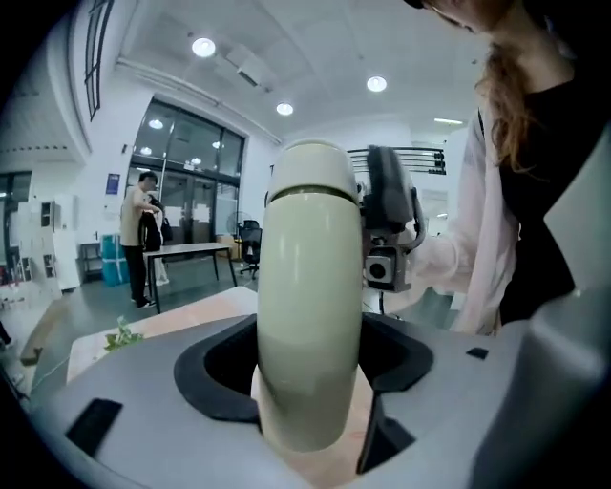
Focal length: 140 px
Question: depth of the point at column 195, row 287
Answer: It's about 2074 mm away.

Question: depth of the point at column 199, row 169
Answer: It's about 3472 mm away.

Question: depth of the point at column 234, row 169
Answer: It's about 4662 mm away.

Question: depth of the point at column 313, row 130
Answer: It's about 4528 mm away.

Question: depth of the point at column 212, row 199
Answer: It's about 4108 mm away.

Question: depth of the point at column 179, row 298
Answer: It's about 1659 mm away.

